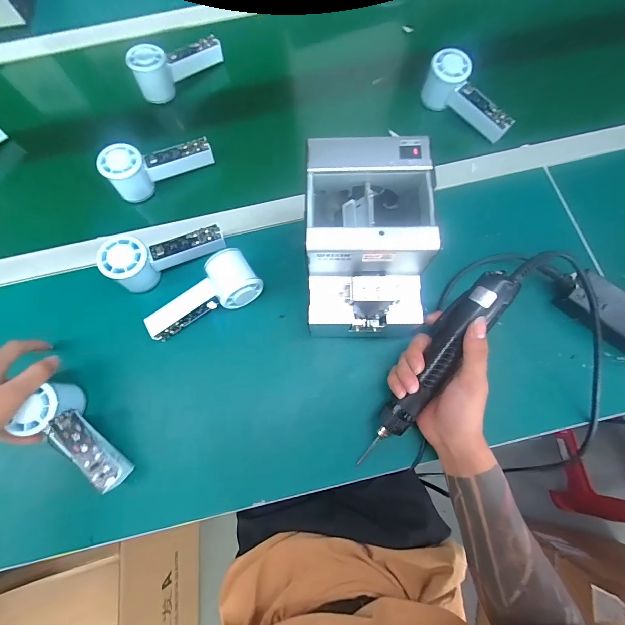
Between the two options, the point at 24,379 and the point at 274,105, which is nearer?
the point at 24,379

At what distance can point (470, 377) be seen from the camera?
0.300 m

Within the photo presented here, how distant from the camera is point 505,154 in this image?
1.558ft

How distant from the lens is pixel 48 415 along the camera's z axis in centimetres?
34.4

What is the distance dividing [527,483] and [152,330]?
1.329 m

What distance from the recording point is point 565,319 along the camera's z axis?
404mm

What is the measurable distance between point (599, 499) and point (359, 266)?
3.407ft

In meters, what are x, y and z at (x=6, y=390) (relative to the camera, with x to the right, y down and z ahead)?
(-0.302, 0.077, 0.314)

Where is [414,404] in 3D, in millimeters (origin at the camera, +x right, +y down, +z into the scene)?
(107, 97, 335)

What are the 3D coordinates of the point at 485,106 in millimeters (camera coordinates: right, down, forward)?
(257, -306, 472)

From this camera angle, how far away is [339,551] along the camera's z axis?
43.5 centimetres

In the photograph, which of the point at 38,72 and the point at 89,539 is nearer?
the point at 89,539

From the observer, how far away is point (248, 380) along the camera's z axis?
1.437 feet

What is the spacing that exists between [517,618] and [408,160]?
1.530ft

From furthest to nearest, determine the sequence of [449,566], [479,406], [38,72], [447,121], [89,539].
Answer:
1. [38,72]
2. [447,121]
3. [449,566]
4. [89,539]
5. [479,406]

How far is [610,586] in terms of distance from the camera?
560 mm

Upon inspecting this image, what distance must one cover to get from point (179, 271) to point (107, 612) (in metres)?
0.458

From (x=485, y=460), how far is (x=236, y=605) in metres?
0.388

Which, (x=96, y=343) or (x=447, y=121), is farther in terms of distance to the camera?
(x=447, y=121)

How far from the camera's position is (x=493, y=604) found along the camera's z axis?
1.092 feet

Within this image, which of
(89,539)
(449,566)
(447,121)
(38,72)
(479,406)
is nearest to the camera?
(479,406)

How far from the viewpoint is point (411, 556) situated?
1.407ft

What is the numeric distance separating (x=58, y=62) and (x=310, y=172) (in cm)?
70.5
